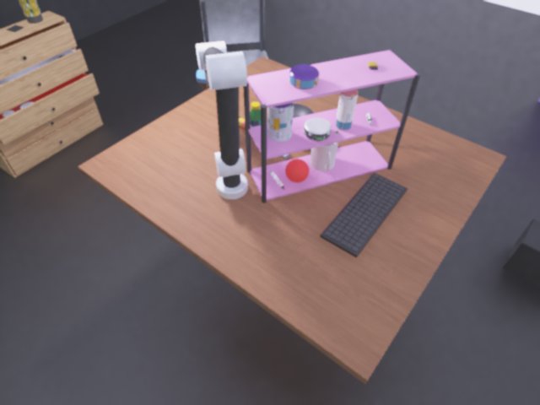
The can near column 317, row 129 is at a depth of 1.3 m.
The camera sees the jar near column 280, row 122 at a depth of 1.2 m.
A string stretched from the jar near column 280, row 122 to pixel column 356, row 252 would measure 0.5 m.
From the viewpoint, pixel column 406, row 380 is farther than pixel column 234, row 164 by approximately 0.5 m.
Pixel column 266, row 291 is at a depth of 1.1 m.
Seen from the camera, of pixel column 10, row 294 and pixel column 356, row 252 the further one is pixel column 10, row 294.
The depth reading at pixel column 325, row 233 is 1.3 m.
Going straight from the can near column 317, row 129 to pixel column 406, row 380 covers 1.3 m.
